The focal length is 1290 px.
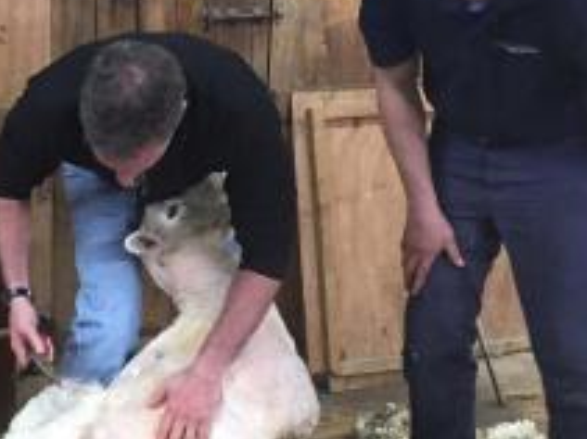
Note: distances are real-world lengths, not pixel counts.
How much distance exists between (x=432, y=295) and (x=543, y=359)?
25cm

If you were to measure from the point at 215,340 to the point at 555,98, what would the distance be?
801mm

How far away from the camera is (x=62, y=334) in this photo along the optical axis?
3348mm

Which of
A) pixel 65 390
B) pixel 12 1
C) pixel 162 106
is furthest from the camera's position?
pixel 12 1

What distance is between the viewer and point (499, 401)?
373 cm

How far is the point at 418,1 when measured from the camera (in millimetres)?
2570

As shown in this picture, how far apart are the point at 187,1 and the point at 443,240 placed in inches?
41.5

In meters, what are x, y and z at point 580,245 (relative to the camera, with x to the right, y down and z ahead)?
(0.55, 0.05, 2.63)

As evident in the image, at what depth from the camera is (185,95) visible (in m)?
2.22

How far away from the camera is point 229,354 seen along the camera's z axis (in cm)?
239

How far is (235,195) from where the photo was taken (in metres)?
2.38

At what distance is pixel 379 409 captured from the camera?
11.8 ft

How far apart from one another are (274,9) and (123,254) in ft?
3.59

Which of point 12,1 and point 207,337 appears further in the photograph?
point 12,1

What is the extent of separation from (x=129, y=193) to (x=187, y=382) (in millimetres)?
443

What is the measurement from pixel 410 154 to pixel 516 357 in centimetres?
154

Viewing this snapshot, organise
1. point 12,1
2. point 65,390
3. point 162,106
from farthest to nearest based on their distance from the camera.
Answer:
point 12,1 > point 65,390 > point 162,106

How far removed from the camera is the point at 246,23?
11.3 ft

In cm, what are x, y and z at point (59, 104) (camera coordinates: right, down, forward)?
(-43, -21, 234)

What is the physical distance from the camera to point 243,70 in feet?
8.03

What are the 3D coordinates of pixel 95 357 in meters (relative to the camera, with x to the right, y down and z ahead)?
(-0.40, 0.28, 2.60)

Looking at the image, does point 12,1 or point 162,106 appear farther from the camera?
point 12,1
